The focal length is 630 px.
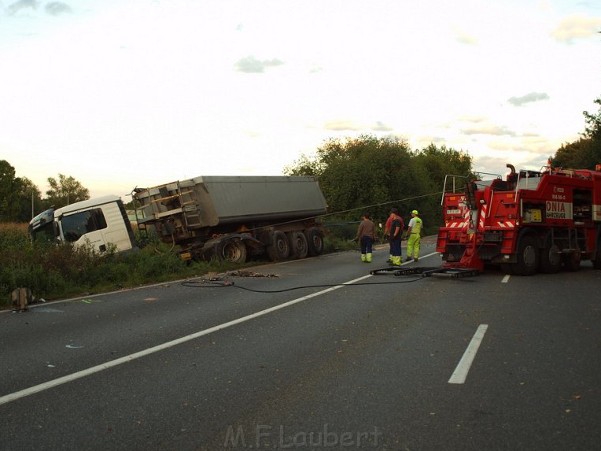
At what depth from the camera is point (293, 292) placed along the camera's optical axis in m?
13.1

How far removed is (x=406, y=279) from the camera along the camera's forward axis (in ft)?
49.5

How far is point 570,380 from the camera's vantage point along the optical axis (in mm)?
6045

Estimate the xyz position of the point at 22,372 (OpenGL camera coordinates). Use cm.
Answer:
(-284, -150, -650)

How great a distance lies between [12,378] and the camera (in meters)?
6.24

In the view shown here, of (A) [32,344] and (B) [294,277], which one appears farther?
(B) [294,277]

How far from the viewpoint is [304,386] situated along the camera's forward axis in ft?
19.3

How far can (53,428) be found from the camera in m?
4.77

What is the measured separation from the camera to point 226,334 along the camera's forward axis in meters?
8.45

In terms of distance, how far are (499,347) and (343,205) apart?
4002 centimetres

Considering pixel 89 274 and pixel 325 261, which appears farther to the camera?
pixel 325 261

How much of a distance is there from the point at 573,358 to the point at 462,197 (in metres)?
10.7

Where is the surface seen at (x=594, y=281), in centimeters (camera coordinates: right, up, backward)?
(710, -135, -1528)

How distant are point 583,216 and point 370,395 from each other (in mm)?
14892

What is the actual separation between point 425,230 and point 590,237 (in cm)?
3547

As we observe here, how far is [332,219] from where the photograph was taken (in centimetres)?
4271

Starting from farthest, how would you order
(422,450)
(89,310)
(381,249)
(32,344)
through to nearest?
1. (381,249)
2. (89,310)
3. (32,344)
4. (422,450)

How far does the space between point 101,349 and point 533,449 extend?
520 centimetres

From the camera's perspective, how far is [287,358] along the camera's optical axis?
701cm

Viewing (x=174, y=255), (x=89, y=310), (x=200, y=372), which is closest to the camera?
(x=200, y=372)

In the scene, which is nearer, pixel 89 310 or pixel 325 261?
pixel 89 310

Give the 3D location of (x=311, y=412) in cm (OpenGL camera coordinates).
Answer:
(9, -150, -511)

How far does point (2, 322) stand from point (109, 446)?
6.42m
